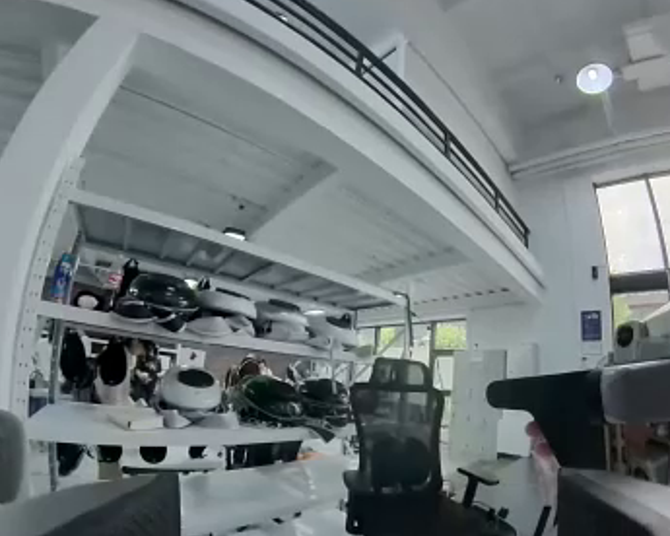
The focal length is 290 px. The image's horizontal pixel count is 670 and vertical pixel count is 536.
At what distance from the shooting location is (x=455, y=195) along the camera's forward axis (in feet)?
8.179

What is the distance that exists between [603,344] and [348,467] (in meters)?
3.895

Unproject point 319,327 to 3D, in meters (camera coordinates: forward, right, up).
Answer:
(1.665, -0.093, -0.336)

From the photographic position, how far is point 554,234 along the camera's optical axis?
4.165 meters

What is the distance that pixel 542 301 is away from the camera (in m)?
3.968

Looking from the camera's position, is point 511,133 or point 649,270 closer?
point 649,270

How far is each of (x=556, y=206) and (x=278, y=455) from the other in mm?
5464

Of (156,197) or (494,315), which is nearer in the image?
(156,197)

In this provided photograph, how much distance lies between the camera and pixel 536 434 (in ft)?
0.620

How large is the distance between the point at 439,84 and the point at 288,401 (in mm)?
4270

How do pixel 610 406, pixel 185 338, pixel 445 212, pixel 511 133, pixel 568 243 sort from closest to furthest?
1. pixel 610 406
2. pixel 185 338
3. pixel 445 212
4. pixel 568 243
5. pixel 511 133

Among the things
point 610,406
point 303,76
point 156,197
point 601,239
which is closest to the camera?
point 610,406

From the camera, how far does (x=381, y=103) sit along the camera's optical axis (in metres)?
1.912

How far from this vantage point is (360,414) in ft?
4.339

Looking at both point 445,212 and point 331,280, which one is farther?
point 445,212

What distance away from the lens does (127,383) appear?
1.361 m

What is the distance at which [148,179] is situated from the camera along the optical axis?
8.688ft

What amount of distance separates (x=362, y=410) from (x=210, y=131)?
2.144 meters

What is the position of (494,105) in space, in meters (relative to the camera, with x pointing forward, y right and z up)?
(4.325, 2.503, 2.815)

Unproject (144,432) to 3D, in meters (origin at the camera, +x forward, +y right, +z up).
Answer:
(0.943, -0.763, -0.590)

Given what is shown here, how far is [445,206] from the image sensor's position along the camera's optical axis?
2373 millimetres

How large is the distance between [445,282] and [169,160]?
159.31 inches

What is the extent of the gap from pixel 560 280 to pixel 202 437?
499.1 centimetres
